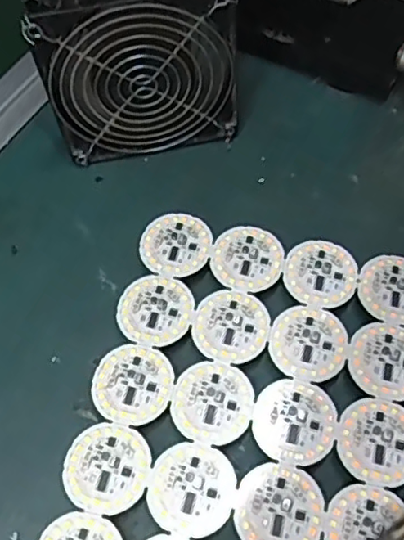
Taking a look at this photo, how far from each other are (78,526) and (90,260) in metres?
0.161

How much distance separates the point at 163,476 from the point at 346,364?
11.6cm

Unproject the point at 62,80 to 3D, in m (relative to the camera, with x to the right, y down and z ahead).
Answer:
(-0.084, -0.115, 0.360)

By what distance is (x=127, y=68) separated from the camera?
1.185ft

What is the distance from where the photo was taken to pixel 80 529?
299mm

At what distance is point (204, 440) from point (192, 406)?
0.064 ft

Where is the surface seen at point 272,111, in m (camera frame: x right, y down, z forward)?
(0.052, -0.117, 0.435)

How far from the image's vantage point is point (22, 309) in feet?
1.228

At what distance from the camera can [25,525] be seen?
1.042ft

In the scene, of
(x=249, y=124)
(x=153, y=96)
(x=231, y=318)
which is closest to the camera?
(x=231, y=318)

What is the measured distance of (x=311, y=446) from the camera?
0.312m

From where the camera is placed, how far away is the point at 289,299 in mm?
351

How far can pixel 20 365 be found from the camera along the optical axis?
0.358 m

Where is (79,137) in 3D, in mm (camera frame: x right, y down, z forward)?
(-82, -90, 401)

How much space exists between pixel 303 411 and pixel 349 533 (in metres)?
0.062

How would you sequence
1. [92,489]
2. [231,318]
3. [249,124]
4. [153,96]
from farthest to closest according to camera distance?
[249,124] → [153,96] → [231,318] → [92,489]

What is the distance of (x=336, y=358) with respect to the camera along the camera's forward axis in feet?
1.093

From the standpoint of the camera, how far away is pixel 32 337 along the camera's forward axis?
0.365 metres

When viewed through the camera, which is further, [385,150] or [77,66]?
[385,150]

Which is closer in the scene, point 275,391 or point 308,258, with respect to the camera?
point 275,391

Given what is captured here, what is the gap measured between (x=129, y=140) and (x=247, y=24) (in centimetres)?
12.9

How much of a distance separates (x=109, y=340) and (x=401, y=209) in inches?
8.29
